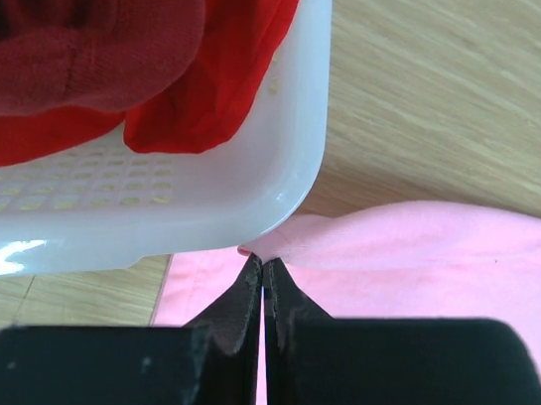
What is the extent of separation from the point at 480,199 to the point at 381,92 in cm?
10.6

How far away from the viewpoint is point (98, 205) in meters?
0.13

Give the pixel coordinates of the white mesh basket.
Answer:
(254,189)

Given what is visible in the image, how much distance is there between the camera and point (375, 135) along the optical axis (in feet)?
0.81

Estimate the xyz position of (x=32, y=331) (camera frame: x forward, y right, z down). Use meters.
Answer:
(0.034, -0.021, 0.011)

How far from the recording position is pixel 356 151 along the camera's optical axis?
245mm

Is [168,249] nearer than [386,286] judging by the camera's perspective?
Yes

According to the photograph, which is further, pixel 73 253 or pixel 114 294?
pixel 114 294

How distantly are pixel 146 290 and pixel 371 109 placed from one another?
0.577 feet

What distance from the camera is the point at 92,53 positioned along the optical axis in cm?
7.6

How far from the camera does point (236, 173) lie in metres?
0.14

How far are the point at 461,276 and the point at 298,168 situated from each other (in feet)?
0.67

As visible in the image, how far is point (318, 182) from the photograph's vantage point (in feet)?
0.80

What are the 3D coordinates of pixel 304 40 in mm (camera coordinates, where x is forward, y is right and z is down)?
(123, 11, -51)

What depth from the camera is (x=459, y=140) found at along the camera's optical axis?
0.26 meters

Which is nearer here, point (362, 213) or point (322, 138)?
point (322, 138)

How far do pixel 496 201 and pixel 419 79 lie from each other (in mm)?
105

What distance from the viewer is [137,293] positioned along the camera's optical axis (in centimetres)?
23.0
